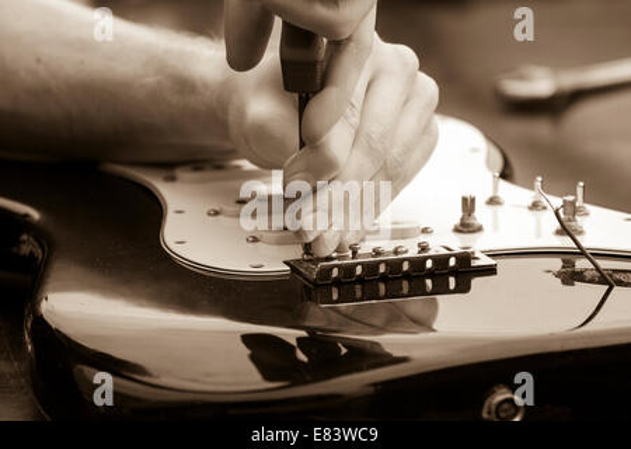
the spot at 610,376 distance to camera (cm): 70.0
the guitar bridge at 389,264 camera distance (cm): 75.1
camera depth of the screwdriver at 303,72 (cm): 75.7
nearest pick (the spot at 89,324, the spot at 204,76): spot at 89,324
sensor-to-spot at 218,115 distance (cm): 92.0
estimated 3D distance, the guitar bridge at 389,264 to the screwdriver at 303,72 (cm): 9.1
